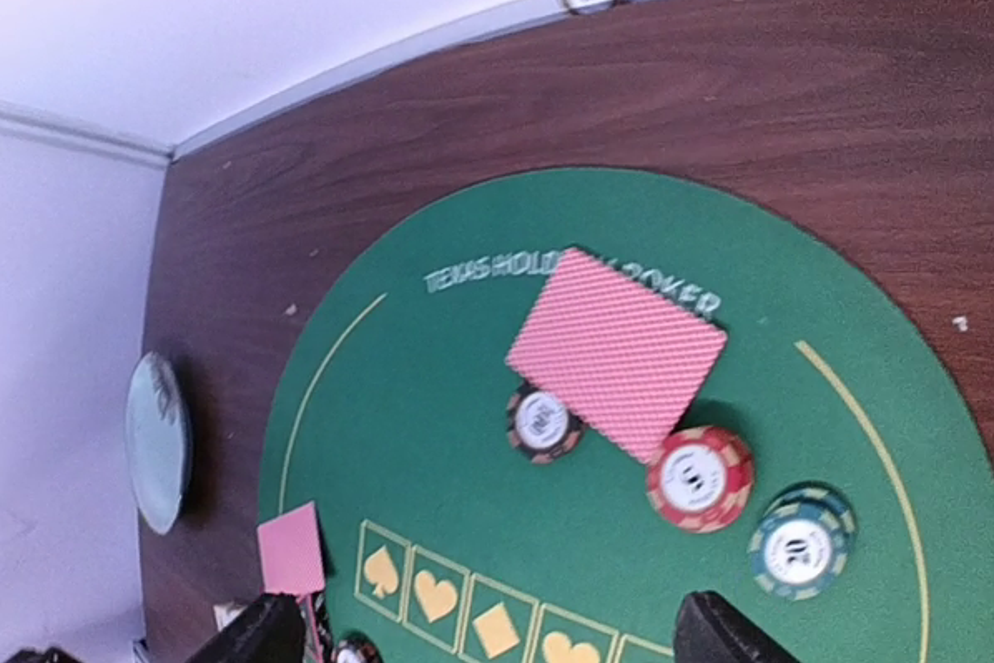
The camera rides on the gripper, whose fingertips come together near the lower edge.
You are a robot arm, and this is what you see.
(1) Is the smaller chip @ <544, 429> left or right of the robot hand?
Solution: Right, I think.
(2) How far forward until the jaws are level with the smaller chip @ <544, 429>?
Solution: Approximately 0.159 meters.
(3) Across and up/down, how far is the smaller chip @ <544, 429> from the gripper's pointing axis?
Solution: You'd move 0.028 meters to the right and 0.061 meters down.
